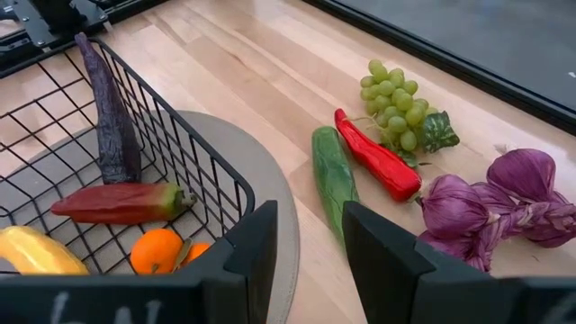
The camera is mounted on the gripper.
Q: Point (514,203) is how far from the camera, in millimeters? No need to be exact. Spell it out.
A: two hundred forty-five millimetres
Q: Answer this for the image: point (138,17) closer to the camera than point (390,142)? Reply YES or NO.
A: NO
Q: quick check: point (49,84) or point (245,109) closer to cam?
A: point (245,109)
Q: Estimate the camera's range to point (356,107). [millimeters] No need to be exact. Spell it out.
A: three hundred eighty-seven millimetres
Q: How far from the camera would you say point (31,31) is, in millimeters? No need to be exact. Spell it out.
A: five hundred three millimetres
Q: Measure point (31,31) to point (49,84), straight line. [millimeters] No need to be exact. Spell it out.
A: one hundred thirty millimetres
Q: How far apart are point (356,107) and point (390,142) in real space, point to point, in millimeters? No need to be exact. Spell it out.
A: seventy-eight millimetres
